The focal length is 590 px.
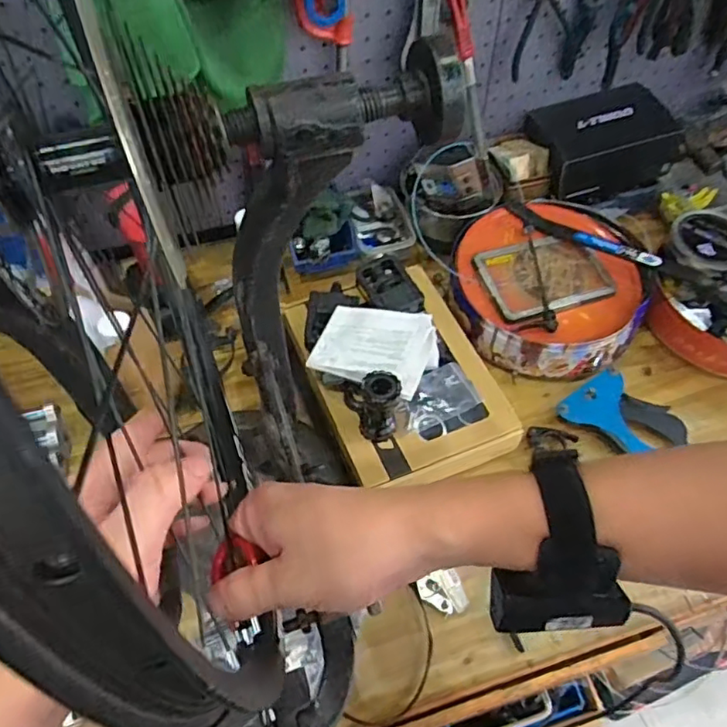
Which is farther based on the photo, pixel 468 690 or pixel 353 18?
pixel 353 18

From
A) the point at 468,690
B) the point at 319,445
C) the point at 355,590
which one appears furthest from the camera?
the point at 319,445

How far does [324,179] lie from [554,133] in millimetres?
687

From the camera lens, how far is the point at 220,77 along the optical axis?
2.447 ft

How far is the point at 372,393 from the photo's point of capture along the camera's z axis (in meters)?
0.69

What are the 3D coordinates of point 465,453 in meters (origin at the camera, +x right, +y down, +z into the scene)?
(0.134, 0.119, 0.748)

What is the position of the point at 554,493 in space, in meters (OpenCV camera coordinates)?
(0.088, 0.060, 0.260)

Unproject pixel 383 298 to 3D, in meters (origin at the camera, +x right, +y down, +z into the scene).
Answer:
(0.033, -0.090, 0.861)

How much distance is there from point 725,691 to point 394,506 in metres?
1.47

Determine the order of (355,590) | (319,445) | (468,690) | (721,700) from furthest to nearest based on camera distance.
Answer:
1. (721,700)
2. (319,445)
3. (468,690)
4. (355,590)

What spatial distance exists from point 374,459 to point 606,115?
0.67m

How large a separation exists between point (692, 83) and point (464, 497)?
1.07m

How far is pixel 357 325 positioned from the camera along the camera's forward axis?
2.593ft

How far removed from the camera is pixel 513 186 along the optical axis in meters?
0.95

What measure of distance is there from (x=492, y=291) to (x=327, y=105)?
550 millimetres

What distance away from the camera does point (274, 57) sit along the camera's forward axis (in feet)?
2.52

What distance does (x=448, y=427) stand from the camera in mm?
758

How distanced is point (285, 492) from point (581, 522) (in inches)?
5.56

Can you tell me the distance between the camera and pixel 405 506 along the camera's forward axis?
270 millimetres

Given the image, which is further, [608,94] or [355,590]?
[608,94]

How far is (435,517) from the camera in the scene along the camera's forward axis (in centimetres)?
26.7

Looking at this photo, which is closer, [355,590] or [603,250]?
[355,590]

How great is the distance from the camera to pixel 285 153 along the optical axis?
1.133 ft
